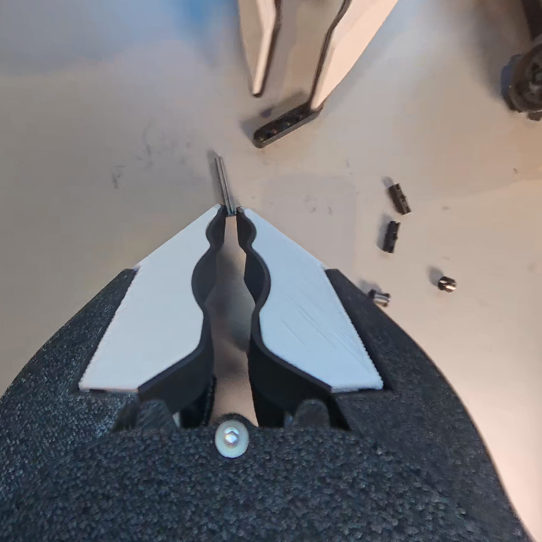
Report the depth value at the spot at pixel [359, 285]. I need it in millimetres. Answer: 162
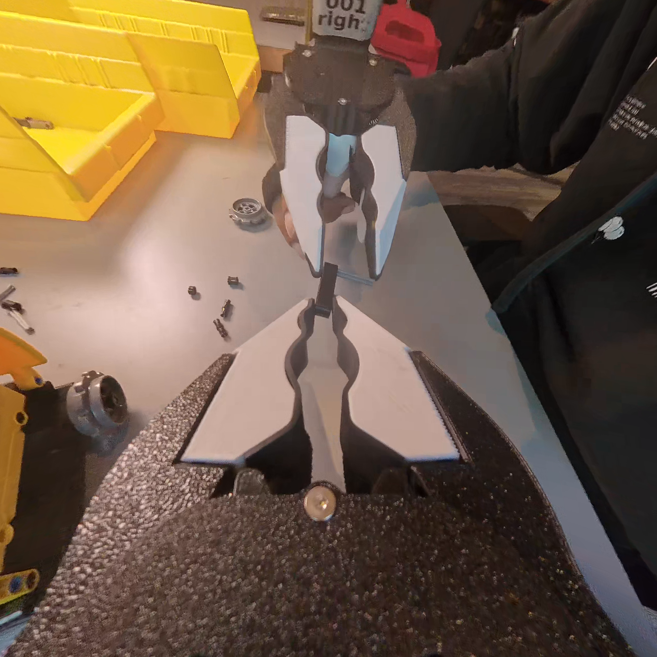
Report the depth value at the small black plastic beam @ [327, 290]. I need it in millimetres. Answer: 145
